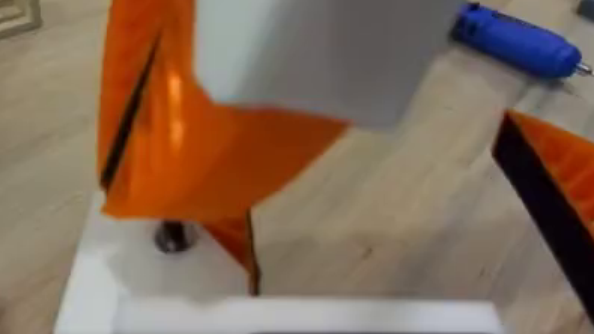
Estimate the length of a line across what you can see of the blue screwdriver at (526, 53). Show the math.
Real size: about 4.6 cm
Edge pixels: (519, 69), (538, 28)
Apparent size = sqrt((538 - 519)^2 + (69 - 28)^2) = 45 px
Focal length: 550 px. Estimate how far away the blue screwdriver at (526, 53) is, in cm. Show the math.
Depth = focal length * real size / apparent size = 550 * 4.6 / 45 = 56.2 cm
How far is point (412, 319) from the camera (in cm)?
9.6
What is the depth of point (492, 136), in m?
0.48
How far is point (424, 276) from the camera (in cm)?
35.1
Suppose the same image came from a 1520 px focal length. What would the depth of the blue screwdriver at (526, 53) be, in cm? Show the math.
Depth = focal length * real size / apparent size = 1520 * 4.6 / 45 = 155.4 cm
